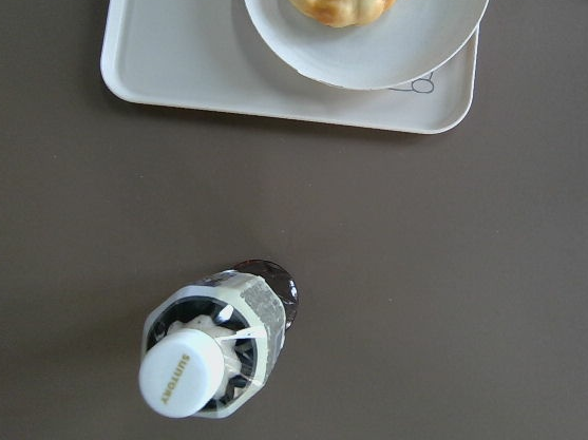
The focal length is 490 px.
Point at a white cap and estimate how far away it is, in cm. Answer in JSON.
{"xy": [182, 368], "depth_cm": 18.5}
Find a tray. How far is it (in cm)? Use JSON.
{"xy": [184, 46], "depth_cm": 41.6}
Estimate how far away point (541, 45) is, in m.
0.402
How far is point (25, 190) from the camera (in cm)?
41.4
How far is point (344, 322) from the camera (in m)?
0.392
